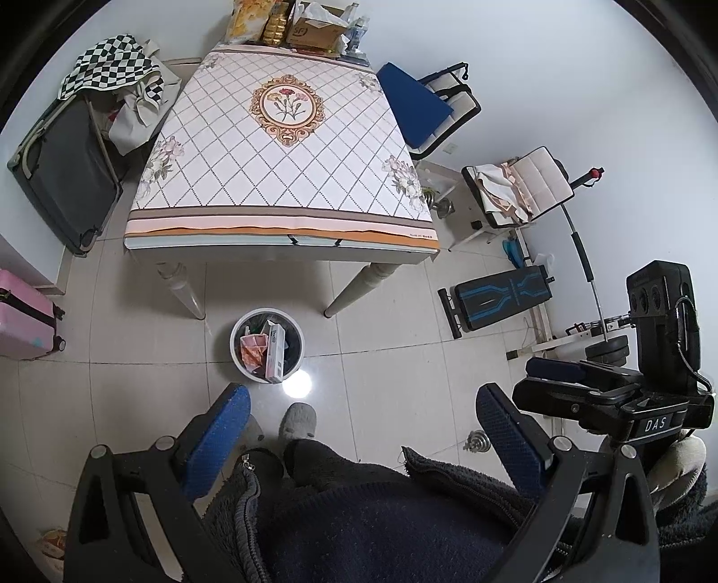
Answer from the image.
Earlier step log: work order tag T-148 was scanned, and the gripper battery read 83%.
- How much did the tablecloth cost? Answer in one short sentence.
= I can't tell from the photo what the tablecloth cost.
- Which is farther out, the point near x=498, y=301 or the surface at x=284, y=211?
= point near x=498, y=301
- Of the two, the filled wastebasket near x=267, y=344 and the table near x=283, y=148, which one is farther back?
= filled wastebasket
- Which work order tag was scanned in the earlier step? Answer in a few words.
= Tag T-148
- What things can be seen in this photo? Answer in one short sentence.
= There is a table with a patterned cloth, a bin with rubbish in it, a suitcase, folded chairs, exercise equipment and a black gripper.
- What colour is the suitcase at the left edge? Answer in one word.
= Pink
